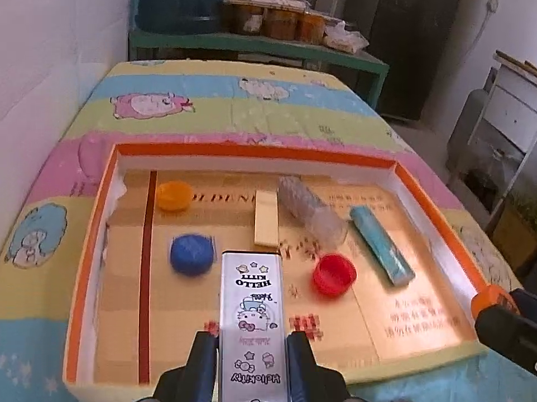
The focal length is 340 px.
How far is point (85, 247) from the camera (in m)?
0.198
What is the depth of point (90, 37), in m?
0.441
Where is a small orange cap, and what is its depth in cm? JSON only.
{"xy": [173, 195], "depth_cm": 27.5}
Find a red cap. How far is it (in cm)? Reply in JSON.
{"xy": [334, 275], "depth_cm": 25.0}
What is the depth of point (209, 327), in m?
0.209
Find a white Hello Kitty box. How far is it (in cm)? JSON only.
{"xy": [253, 343], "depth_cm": 11.9}
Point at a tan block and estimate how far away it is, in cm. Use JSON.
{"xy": [267, 221], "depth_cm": 25.5}
